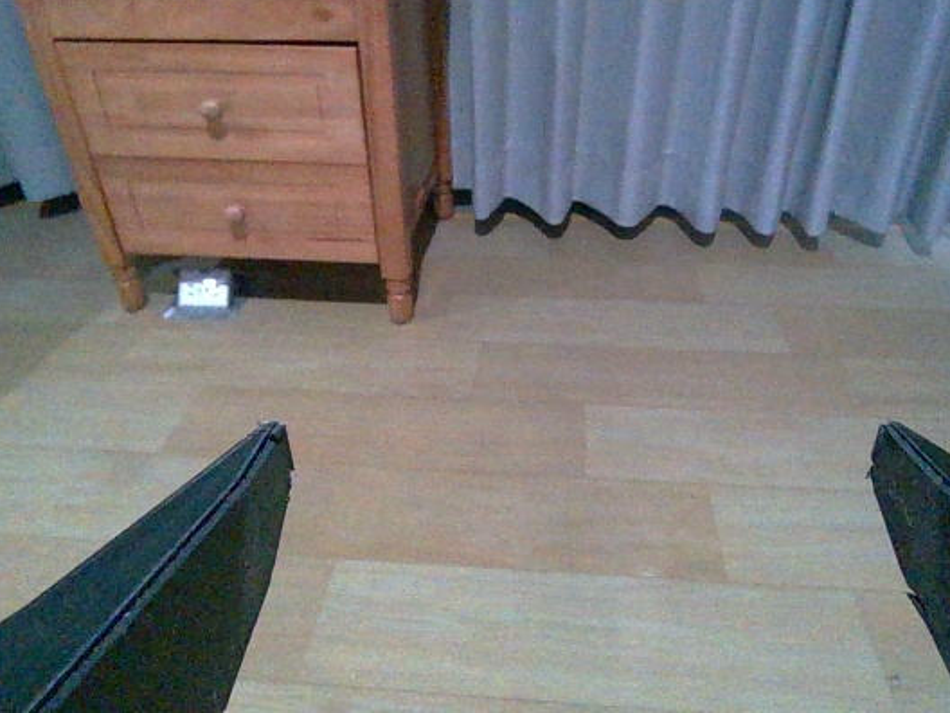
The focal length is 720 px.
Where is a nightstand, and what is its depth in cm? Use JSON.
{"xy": [243, 87], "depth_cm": 86.0}
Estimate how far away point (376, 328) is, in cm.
106.3
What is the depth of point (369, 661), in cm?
62.6
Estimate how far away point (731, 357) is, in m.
1.01
